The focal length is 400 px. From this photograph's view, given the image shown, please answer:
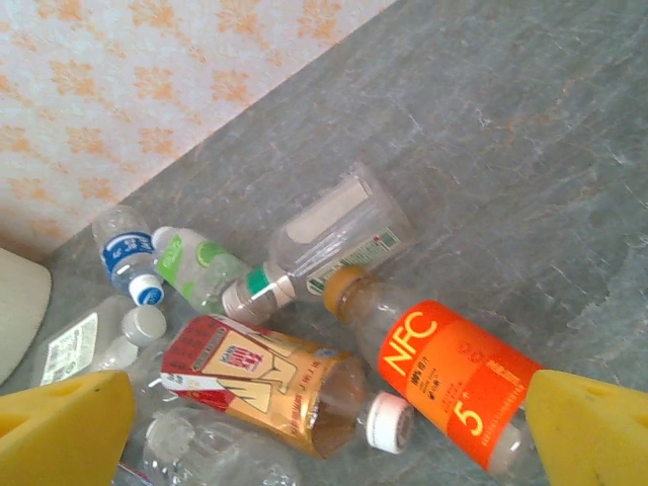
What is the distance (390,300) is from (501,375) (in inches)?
3.13

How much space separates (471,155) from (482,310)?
129 mm

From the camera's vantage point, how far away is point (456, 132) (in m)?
0.337

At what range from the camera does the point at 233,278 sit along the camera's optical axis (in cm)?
33.2

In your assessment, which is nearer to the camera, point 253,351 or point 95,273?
point 253,351

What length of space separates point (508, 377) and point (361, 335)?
9.1 cm

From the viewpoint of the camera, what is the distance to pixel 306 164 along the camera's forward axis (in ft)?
1.393

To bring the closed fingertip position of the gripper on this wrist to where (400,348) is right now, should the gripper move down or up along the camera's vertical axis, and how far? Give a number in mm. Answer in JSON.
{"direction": "down", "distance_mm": 25}

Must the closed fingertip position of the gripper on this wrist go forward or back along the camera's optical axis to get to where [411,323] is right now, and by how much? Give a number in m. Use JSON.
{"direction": "forward", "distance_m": 0.128}

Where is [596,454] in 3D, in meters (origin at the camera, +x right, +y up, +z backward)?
(0.048, -0.039, -0.071)

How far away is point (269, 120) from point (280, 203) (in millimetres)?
142

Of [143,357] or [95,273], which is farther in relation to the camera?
[95,273]

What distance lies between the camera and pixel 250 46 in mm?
489

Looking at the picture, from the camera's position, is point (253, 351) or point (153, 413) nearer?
point (253, 351)

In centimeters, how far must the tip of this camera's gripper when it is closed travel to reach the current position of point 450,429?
13.1

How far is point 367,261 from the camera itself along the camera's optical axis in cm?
29.6

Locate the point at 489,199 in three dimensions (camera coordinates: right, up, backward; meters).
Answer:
(0.119, 0.029, -0.292)

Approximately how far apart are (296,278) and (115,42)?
38.3 cm

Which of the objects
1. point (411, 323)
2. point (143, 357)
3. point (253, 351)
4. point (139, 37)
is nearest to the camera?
point (411, 323)

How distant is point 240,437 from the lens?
246 millimetres

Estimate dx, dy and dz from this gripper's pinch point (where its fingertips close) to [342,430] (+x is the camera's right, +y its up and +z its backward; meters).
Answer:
(0.008, -0.080, -0.145)

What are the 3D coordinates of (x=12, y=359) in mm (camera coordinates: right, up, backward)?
(-394, -150, -490)

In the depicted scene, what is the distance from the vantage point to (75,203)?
0.639 metres

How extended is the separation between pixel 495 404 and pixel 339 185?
0.608 ft

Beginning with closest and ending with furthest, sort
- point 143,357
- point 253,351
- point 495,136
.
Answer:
point 253,351 → point 495,136 → point 143,357

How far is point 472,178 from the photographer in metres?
0.308

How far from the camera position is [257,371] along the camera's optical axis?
254 mm
